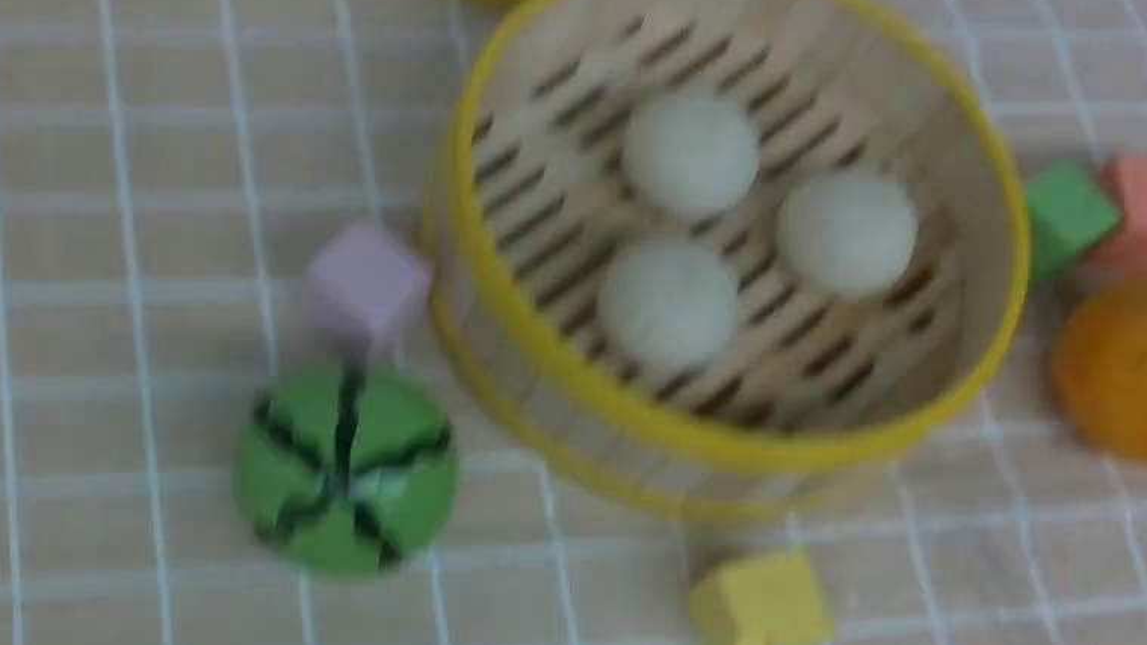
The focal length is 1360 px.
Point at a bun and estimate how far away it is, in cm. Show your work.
Location: (688, 150)
Edges: (633, 181), (752, 122)
Apparent size = sqrt((752 - 633)**2 + (181 - 122)**2) = 133 px
Actual size ~ 5.1 cm
Distance = focal length * actual size / apparent size = 1360 * 5.1 / 133 = 52.2 cm
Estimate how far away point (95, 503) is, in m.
0.491
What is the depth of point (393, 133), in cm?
57.5
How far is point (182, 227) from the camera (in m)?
0.541
